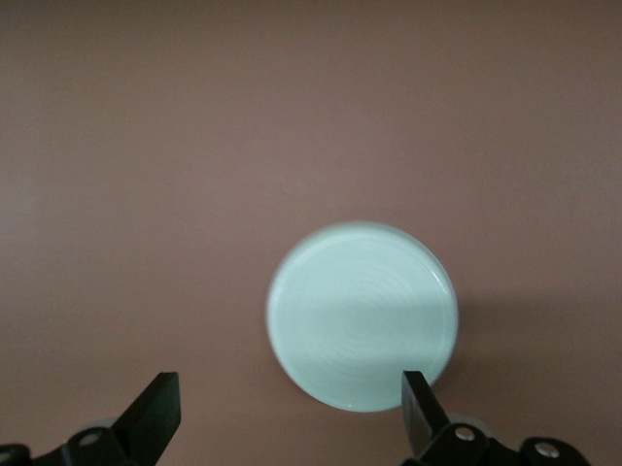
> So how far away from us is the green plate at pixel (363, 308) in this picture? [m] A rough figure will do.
0.35m
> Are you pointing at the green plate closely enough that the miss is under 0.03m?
no
